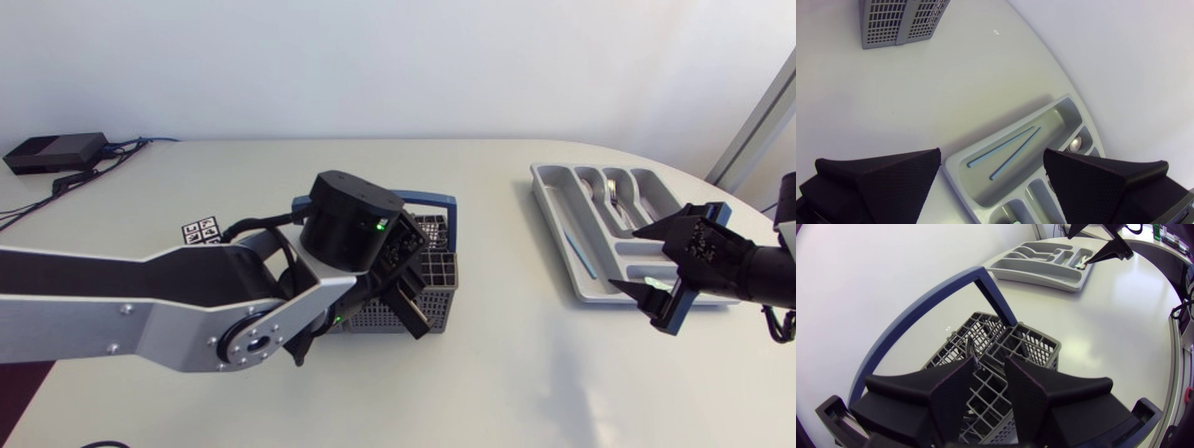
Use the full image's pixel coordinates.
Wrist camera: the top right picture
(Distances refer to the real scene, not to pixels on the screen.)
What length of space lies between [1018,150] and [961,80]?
0.164 m

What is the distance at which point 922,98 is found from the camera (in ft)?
0.784

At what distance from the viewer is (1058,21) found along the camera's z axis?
1.870 feet

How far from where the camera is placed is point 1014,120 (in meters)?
0.330

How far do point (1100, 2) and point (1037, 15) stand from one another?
0.909 ft

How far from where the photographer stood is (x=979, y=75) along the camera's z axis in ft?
1.083

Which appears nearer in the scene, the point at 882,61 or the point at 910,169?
the point at 910,169

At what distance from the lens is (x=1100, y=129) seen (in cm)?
59.4

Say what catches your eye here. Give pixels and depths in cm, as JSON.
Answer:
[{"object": "grey basket", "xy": [901, 15], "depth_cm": 19.5}, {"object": "grey tray", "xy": [988, 140], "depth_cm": 22.5}, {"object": "white desk", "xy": [876, 104], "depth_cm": 19.1}]

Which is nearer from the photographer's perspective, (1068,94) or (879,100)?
(879,100)

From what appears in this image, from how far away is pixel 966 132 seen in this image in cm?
25.7

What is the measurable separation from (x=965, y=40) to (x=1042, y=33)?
0.416 m

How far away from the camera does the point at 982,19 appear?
44.7cm

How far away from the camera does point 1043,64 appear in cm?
52.6

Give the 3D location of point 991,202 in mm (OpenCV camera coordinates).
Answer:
(-4, 120, 199)

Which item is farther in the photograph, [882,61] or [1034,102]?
[1034,102]

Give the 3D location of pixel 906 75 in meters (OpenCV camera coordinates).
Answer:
(-0.142, -0.059, 0.237)

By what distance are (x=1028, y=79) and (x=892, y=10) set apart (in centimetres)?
35.1
